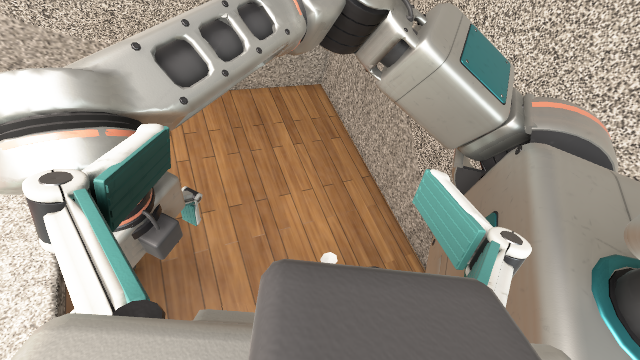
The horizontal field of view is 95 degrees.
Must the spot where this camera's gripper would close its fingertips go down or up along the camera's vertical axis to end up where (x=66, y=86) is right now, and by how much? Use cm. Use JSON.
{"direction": "up", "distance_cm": 4.4}

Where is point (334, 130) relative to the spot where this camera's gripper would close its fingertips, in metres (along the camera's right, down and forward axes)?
(0.113, -0.342, 1.926)

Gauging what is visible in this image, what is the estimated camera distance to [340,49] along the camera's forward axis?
394mm

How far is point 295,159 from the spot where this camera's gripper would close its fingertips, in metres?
1.707

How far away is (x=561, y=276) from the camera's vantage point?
230 mm

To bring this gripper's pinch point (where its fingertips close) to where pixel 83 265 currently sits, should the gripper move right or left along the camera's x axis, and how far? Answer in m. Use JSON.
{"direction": "left", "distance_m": 0.054}

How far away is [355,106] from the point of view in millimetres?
1969

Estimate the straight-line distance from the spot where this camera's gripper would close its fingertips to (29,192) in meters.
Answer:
0.114

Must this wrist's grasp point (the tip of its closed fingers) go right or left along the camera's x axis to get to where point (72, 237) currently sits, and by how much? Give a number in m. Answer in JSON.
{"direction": "left", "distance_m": 0.063}

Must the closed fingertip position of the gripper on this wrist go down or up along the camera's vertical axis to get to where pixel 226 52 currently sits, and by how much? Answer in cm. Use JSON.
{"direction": "up", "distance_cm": 10.1}

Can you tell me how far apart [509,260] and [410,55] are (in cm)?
31.8

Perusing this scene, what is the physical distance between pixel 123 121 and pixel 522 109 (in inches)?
18.86

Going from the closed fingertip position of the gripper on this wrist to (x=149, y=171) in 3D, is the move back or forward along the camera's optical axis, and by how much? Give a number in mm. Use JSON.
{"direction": "back", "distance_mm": 34}

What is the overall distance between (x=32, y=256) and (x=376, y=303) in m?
0.798

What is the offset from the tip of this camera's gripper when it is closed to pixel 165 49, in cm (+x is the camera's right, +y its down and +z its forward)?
(-10.7, -9.2, 5.3)

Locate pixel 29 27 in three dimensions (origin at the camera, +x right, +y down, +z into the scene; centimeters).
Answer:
(-133.4, -70.0, 136.3)

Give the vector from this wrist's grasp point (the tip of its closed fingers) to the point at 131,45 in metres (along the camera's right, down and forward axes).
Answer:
(-0.115, -0.082, 0.025)

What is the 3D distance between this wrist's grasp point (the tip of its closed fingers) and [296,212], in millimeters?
1505

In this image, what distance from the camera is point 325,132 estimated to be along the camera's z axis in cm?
206.6

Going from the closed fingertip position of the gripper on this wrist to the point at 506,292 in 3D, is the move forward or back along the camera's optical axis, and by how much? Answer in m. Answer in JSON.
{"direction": "back", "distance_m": 0.066}
